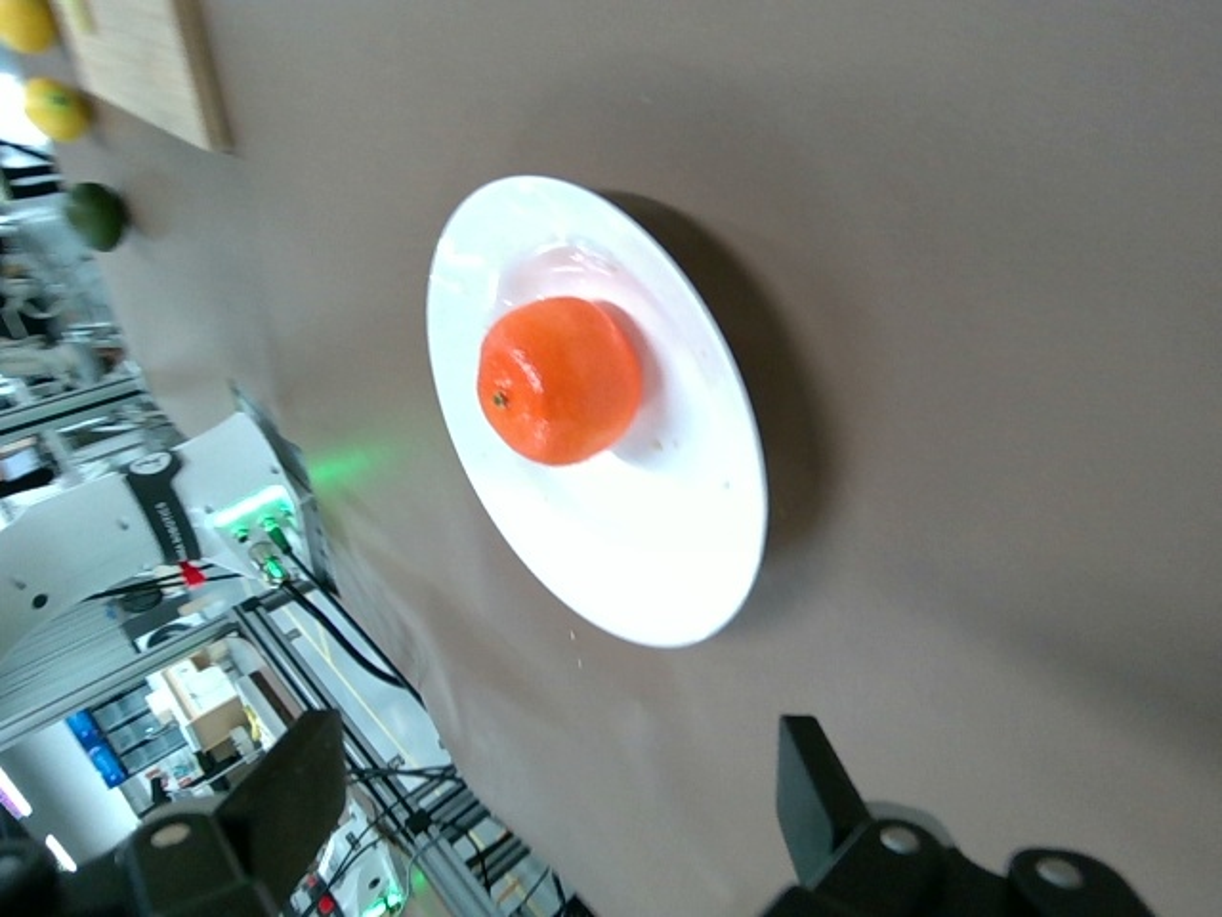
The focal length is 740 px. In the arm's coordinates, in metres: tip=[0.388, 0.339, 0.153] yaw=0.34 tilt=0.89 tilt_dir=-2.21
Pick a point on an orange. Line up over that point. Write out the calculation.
Orange: pixel (558, 386)
Going straight down, the gripper lands at: (894, 469)
Gap right in the picture ≈ -0.120 m
Gap up in the picture ≈ 0.006 m
Picture right, in the arm's axes = (cos(yaw), sin(yaw)) = (cos(0.34), sin(0.34)) = (0.943, 0.333)
Picture up, in the arm's axes = (-sin(yaw), cos(yaw)) = (-0.333, 0.943)
Move = gap right × picture right + gap up × picture up = -0.120 × (0.943, 0.333) + 0.006 × (-0.333, 0.943) = (-0.115, -0.034) m
Goal = tip + move = (0.388, 0.339) + (-0.115, -0.034) = (0.273, 0.305) m
Length of the move = √((-0.115)² + (-0.034)²) = 0.120 m
Lined up already (within 0.02 m)? 0.120 ≥ 0.02, so no
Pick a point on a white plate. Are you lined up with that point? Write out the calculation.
White plate: pixel (642, 535)
Going straight down, the gripper lands at: (894, 469)
Gap right in the picture ≈ -0.106 m
Gap up in the picture ≈ -0.081 m
Picture right, in the arm's axes = (cos(yaw), sin(yaw)) = (cos(0.34), sin(0.34)) = (0.943, 0.333)
Picture up, in the arm's axes = (-sin(yaw), cos(yaw)) = (-0.333, 0.943)
Move = gap right × picture right + gap up × picture up = -0.106 × (0.943, 0.333) + (-0.081) × (-0.333, 0.943) = (-0.073, -0.112) m
Goal = tip + move = (0.388, 0.339) + (-0.073, -0.112) = (0.315, 0.227) m
Length of the move = √((-0.073)² + (-0.112)²) = 0.134 m
Lined up (within 0.02 m)? 0.134 ≥ 0.02, so no
